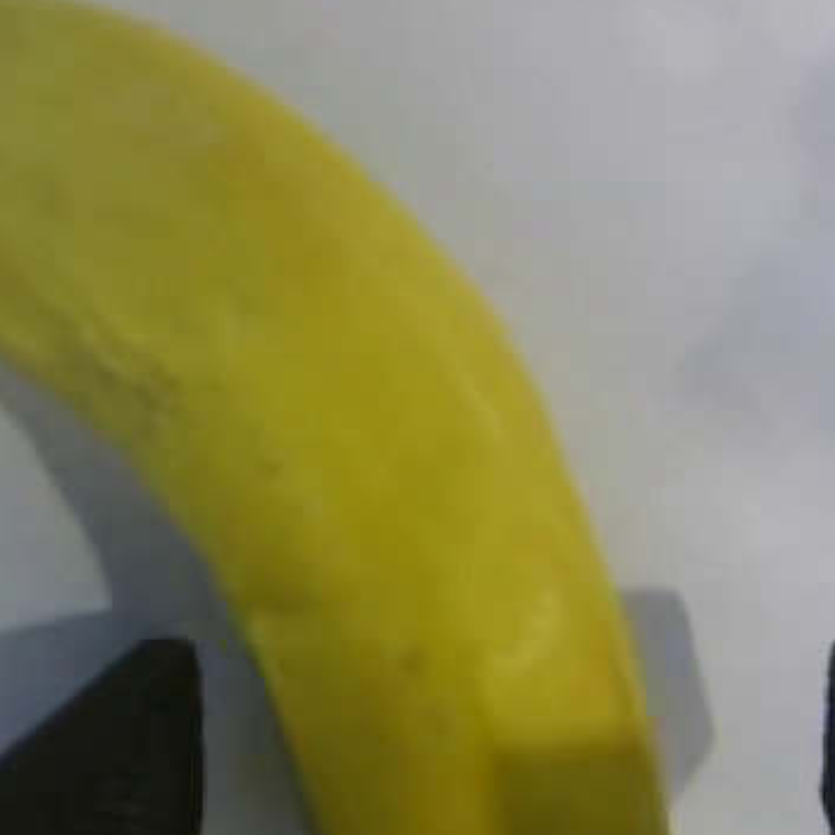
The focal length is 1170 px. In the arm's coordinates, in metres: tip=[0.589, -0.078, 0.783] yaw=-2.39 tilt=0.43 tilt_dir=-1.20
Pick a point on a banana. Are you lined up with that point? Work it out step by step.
Banana: at (25, 163)
Spot straight below the gripper: (518, 718)
Offset right in the picture ≈ -0.045 m
Offset up in the picture ≈ 0.050 m
Picture right, in the arm's axes = (cos(yaw), sin(yaw)) = (cos(-2.39), sin(-2.39)) = (-0.731, -0.683)
Picture up, in the arm's axes = (-sin(yaw), cos(yaw)) = (0.683, -0.731)
Move = offset right · picture right + offset up · picture up = -0.045 · (-0.731, -0.683) + 0.050 · (0.683, -0.731) = (0.067, -0.006) m
Goal = tip + move = (0.589, -0.078) + (0.067, -0.006) = (0.656, -0.084) m
Distance to move = √(0.067² + (-0.006)²) = 0.067 m
Lined up (within 0.02 m)? 0.067 ≥ 0.02, so no
